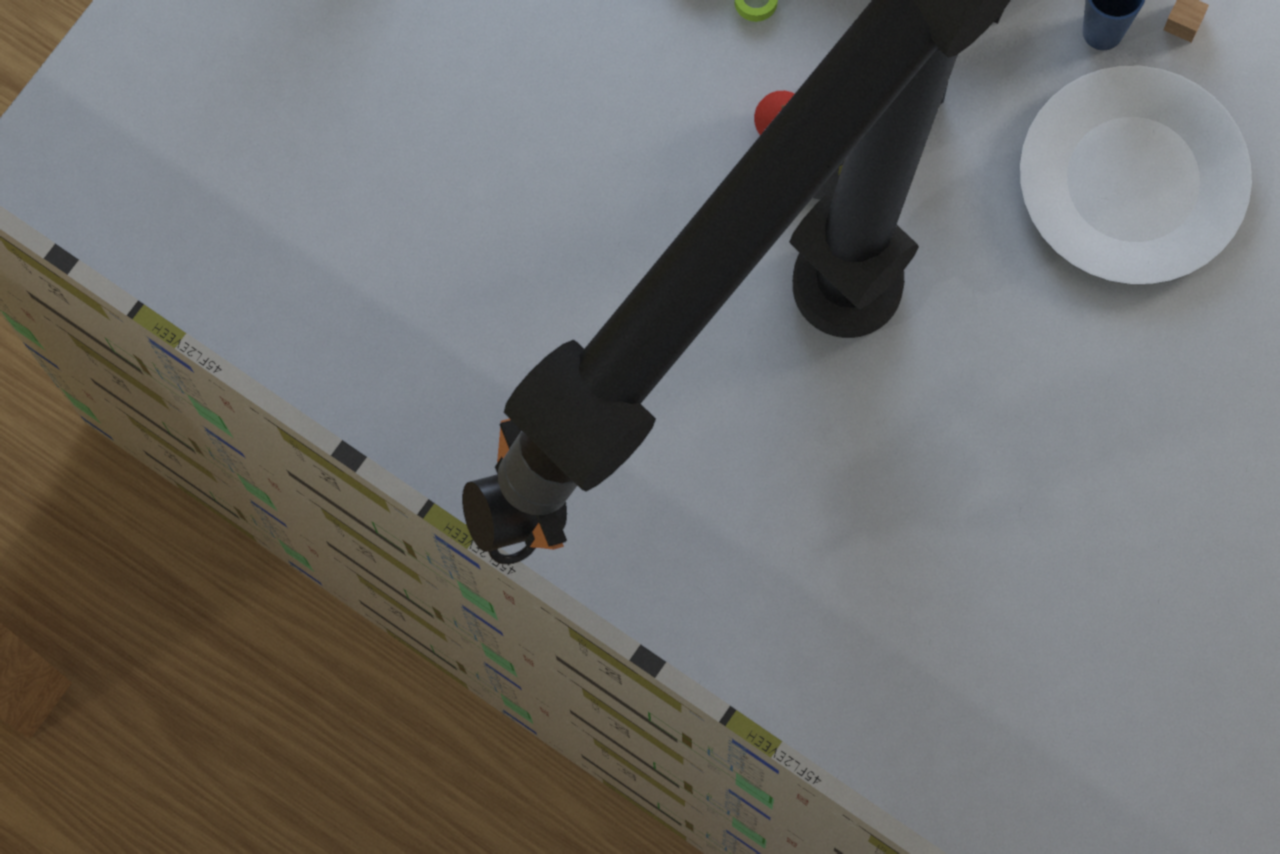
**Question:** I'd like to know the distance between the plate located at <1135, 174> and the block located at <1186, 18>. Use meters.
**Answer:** 0.18

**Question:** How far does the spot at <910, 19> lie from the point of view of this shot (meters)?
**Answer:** 2.57

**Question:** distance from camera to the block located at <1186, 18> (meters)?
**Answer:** 3.33

